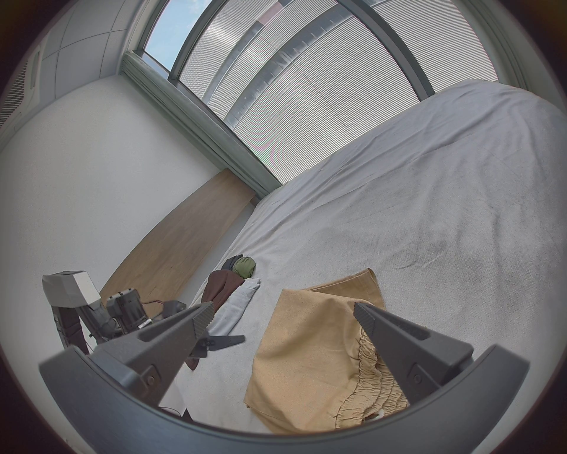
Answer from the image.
Relative to pixel (x=292, y=283), how far back does pixel (x=371, y=106) sit (centimeters)? Tell me briefly.
=> The camera's distance to pixel (x=371, y=106) is greater than its distance to pixel (x=292, y=283) by 42.9 cm.
Find the depth of pixel (x=399, y=243). I need it in centimeters. Tell me briefly.
=> Pixel (x=399, y=243) sits 22.9 cm from the camera.
Determine whether pixel (x=191, y=187) is positioned farther from the camera than pixel (x=294, y=278).
=> yes
Report the depth value at pixel (x=391, y=108). I need it in centimeters. Tell me briefly.
=> Pixel (x=391, y=108) lies at roughly 75.2 cm from the camera.
Is pixel (x=243, y=103) more than 40 cm from where the picture was taken?
=> yes
